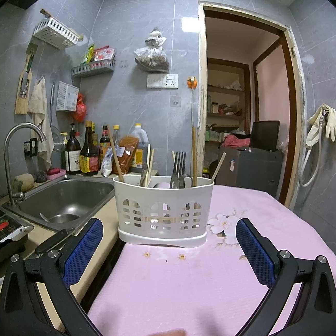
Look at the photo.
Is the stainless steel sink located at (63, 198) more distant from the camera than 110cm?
no

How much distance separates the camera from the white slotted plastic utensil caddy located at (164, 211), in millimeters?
about 267mm

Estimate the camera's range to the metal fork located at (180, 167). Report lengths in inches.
about 10.5in

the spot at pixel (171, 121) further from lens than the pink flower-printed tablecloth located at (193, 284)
yes

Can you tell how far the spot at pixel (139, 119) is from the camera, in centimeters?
about 84.6cm

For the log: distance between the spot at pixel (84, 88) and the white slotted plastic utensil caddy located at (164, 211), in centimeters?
about 97.3cm

